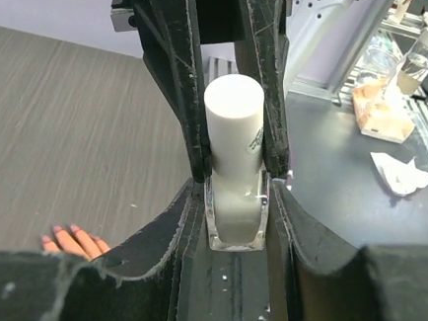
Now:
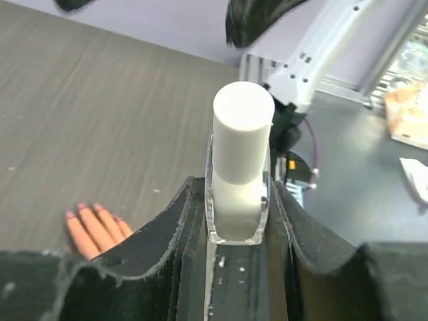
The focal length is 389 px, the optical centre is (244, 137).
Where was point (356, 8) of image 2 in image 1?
[319, 16]
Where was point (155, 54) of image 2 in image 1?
[122, 64]
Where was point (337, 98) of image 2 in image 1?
[307, 97]
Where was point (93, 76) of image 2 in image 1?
[59, 92]
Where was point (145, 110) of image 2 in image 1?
[116, 123]
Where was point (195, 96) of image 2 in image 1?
[166, 105]
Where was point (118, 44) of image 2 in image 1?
[83, 57]
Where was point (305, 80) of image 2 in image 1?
hidden
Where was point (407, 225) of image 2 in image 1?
[381, 218]
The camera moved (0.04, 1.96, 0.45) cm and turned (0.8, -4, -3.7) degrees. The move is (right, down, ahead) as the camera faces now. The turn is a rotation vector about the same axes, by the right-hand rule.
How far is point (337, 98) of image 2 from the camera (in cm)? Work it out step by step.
Match in image 1: (307, 97)
Lens distortion: small
With the camera's turn undone = (307, 97) rotated by (-0.8, 4, 3.7) degrees = (337, 107)
Shift in y = 107 - 98 = 9 px, too small to triangulate
Depth ≈ 85.2 cm
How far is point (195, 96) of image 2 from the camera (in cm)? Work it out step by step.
Match in image 1: (166, 105)
Lens distortion: small
With the camera's turn undone = (166, 105) rotated by (-0.8, 4, 3.7) degrees = (196, 107)
Shift in y = 107 - 96 = 11 px
Pixels from centre = 107 - 137 = -30 px
Depth = (focal length × move down - pixels from centre × move ahead) / shift = (389 × 1.96 - (-30) × 0.45) / 11 = (762.44 - (-13.5)) / 11 = 775.94 / 11 = 70.5 cm
